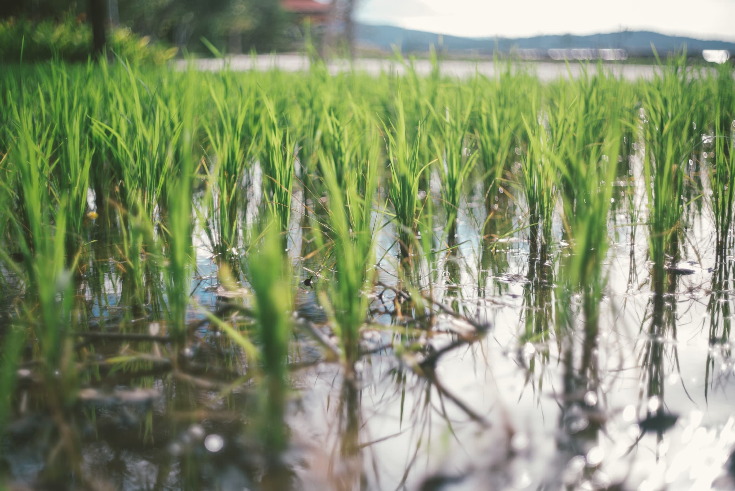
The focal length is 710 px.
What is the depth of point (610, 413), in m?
0.660
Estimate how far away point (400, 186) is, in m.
1.016
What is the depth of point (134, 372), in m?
0.723
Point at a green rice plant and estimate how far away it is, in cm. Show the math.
Location: (43, 252)
Opposite edges: (25, 108), (62, 402)
Apparent size = sqrt((62 - 25)^2 + (402 - 108)^2) = 296 px
True size: about 32.2 cm
Distance = focal length * true size / apparent size = 710 * 32.2 / 296 = 77.2 cm
